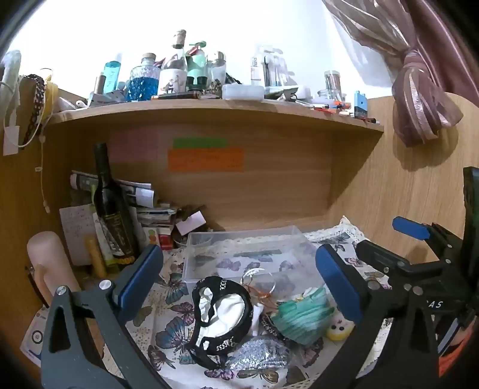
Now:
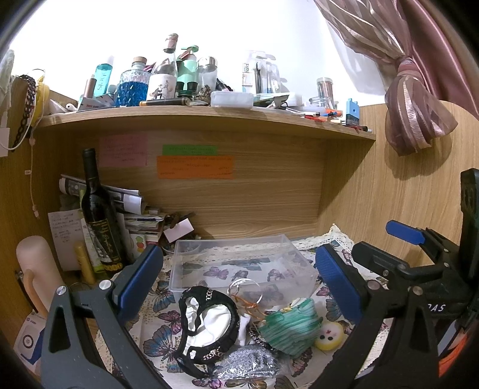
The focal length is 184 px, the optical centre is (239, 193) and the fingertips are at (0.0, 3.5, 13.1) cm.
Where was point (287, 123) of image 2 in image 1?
[296, 115]
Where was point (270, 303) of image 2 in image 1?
[281, 294]
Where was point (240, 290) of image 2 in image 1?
[253, 280]
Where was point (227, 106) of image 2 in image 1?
[238, 99]
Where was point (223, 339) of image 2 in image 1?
[236, 329]
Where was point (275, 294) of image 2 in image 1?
[286, 285]
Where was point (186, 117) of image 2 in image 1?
[198, 110]
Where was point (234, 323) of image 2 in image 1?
[247, 312]
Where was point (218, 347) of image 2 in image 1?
[231, 337]
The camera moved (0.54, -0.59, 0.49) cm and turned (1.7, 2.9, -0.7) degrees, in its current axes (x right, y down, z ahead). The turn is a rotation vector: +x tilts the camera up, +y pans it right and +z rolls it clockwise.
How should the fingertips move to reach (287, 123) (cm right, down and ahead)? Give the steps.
Same point in image 1: (296, 115)
Lens distortion: too large to triangulate
Depth ≈ 28.9 cm
Right of the camera ≈ 8.1 cm
Down from the camera ≈ -11.9 cm
Offset = (right, down, depth) − fingertips = (8.1, -11.9, 28.9) − (0.0, 3.5, 13.1) = (8.1, -15.4, 15.8) cm
Between the fingers? no
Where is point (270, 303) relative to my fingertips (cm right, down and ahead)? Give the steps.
Same point in image 1: (281, 294)
Lens distortion: too large to triangulate
Depth ≈ 29.0 cm
Right of the camera ≈ 5.6 cm
Down from the camera ≈ 20.1 cm
Offset = (right, down, depth) − fingertips = (5.6, 20.1, 29.0) − (0.0, 3.5, 13.1) = (5.6, 16.6, 15.9) cm
Between the fingers? no
